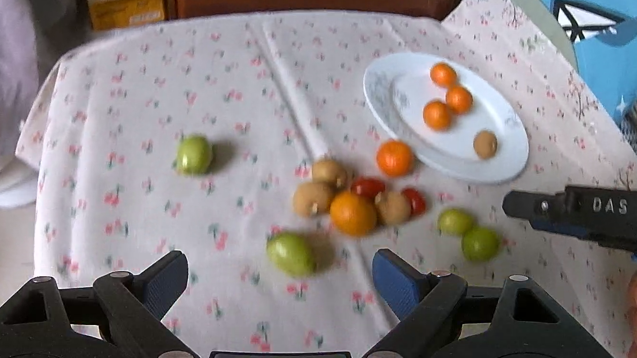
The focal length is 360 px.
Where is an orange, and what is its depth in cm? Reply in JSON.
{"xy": [353, 213], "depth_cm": 24.0}
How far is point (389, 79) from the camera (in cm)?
37.5
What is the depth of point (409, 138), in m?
0.314
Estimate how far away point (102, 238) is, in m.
0.229
